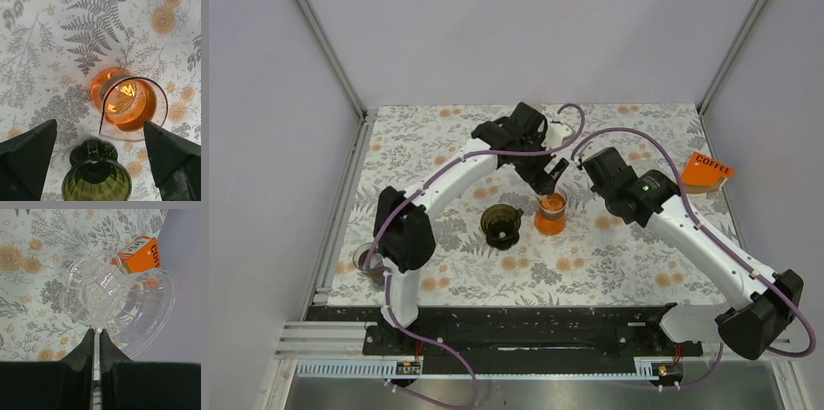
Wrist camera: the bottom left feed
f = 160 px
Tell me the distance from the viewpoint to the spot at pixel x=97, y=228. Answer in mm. Close to 380mm.
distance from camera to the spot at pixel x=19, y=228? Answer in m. 0.280m from the camera.
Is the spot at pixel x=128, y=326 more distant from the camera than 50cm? no
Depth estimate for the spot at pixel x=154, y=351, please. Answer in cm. About 47.5cm.
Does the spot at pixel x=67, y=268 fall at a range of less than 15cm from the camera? no
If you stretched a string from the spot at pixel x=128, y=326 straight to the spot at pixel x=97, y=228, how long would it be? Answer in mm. About 266mm, straight-line.
